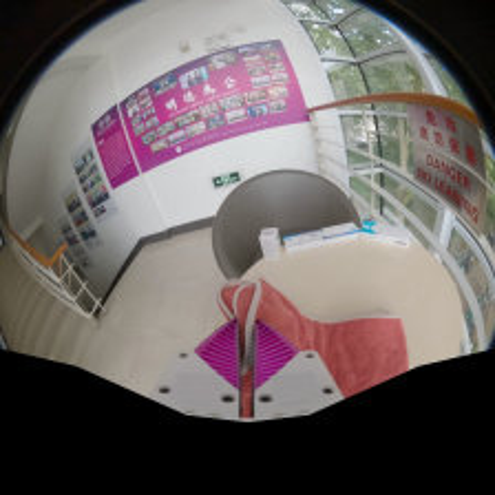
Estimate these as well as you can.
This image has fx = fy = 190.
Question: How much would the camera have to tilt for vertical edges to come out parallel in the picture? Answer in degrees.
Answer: 32 deg

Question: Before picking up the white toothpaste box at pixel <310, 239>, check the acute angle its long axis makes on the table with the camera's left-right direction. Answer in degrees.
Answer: 2 deg

